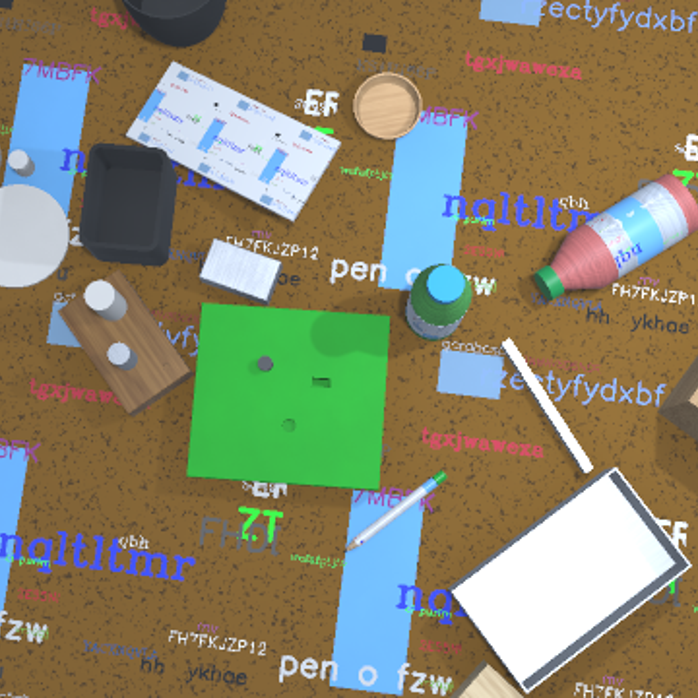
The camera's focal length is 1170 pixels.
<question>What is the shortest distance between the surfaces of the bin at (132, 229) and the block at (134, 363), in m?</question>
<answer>0.011 metres</answer>
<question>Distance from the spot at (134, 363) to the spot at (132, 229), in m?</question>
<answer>0.137 metres</answer>
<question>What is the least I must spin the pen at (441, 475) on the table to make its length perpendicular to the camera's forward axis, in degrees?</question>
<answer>38°</answer>
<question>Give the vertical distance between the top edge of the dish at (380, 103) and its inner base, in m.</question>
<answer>0.014 metres</answer>
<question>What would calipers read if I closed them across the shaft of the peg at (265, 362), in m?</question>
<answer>0.013 metres</answer>
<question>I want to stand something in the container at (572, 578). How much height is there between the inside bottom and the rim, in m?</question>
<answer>0.043 metres</answer>
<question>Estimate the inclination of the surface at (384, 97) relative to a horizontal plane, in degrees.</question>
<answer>0°</answer>
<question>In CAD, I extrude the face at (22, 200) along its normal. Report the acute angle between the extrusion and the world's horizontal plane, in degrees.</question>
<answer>90°</answer>
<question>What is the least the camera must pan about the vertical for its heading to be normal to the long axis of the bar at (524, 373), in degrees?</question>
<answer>58°</answer>
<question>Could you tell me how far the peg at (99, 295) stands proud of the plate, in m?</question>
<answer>0.057 metres</answer>
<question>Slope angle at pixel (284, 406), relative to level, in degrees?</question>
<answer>0°</answer>
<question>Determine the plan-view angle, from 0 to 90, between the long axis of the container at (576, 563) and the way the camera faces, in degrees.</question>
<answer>52°</answer>
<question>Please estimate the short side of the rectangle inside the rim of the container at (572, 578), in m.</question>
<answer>0.103 metres</answer>
